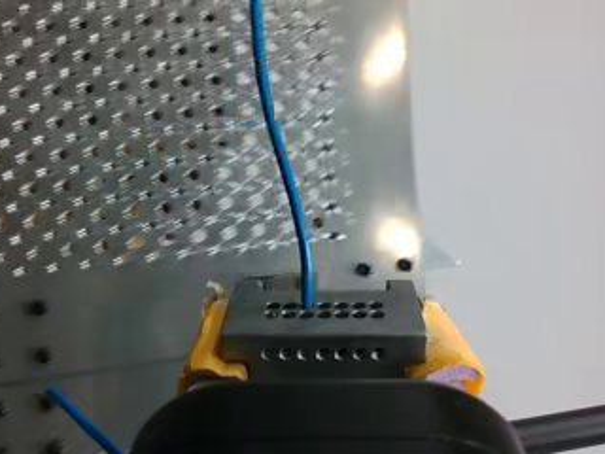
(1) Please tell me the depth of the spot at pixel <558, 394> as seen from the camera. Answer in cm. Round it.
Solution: roughly 44 cm
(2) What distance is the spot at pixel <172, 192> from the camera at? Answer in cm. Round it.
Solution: roughly 38 cm
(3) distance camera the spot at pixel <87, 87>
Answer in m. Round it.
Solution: roughly 0.37 m
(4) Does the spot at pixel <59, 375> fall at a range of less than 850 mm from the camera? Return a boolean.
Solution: true
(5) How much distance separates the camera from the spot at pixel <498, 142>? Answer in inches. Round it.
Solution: roughly 16 in
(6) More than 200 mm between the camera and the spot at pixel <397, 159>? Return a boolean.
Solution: true
